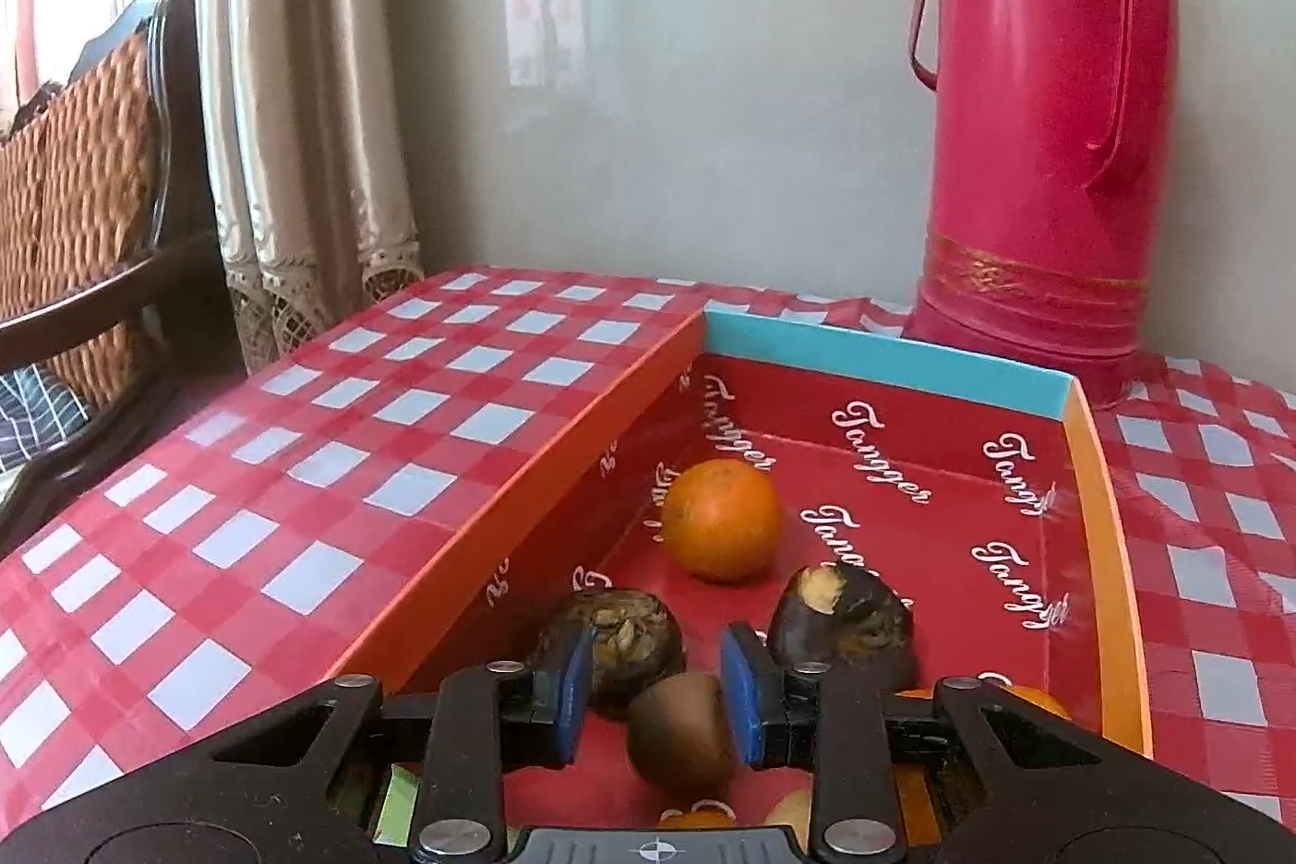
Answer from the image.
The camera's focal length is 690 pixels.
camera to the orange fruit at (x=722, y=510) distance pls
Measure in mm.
219 mm.
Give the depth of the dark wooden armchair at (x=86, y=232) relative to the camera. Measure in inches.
23.9 in.
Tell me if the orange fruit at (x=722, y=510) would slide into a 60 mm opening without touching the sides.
Yes.
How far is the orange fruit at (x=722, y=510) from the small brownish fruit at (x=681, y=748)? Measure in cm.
8.7 cm.
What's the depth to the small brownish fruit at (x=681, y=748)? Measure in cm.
15.2 cm.
